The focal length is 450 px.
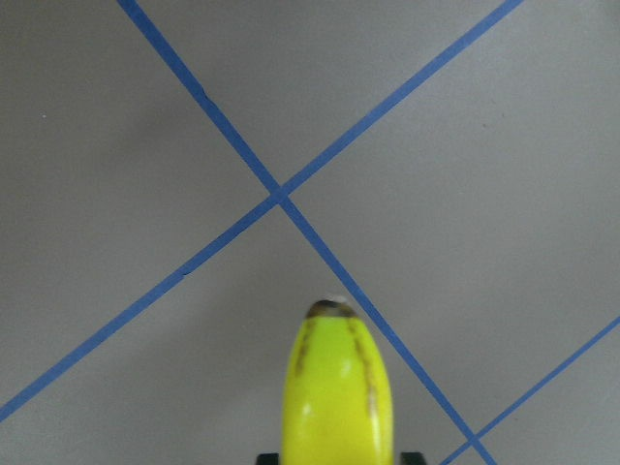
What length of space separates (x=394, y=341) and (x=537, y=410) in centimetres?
24.4

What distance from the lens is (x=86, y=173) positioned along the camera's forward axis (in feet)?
1.089

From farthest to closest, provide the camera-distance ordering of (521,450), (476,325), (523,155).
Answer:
(521,450)
(476,325)
(523,155)

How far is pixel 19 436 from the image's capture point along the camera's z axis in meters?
0.382

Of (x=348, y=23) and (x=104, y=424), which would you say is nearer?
(x=348, y=23)

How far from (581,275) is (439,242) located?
19.6 centimetres

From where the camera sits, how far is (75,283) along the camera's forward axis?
35.5 centimetres

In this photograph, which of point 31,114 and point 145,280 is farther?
point 145,280

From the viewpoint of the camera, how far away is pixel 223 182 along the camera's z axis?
14.24 inches

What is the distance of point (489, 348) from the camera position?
1.646 ft

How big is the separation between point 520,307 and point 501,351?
0.056 metres

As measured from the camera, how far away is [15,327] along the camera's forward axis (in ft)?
1.157

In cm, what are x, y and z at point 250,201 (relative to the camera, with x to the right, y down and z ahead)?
(-4.9, -2.8, 37.3)

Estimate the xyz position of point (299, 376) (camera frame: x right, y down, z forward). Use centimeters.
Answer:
(-0.4, 5.3, 16.7)

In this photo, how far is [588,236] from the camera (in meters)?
0.490

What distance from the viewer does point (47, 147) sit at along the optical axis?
0.319m

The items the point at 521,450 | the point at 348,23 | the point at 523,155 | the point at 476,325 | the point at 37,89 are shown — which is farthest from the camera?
the point at 521,450

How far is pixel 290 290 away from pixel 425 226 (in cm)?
14.2

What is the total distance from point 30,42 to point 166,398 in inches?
12.00

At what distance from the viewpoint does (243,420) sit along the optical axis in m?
0.442

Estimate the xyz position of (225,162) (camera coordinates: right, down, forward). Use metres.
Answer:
(-0.067, -0.057, 0.357)

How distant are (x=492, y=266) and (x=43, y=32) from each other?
437 mm

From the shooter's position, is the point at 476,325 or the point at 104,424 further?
the point at 476,325
